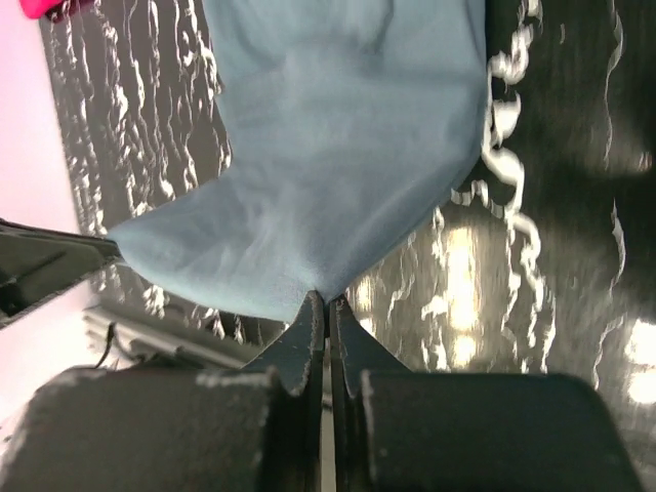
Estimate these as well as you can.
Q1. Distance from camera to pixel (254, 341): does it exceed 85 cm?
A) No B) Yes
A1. A

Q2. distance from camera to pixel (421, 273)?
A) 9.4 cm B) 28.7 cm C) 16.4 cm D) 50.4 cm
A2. B

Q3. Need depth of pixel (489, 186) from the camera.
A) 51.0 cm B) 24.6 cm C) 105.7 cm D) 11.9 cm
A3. B

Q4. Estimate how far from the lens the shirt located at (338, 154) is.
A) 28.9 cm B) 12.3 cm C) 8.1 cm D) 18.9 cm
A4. A

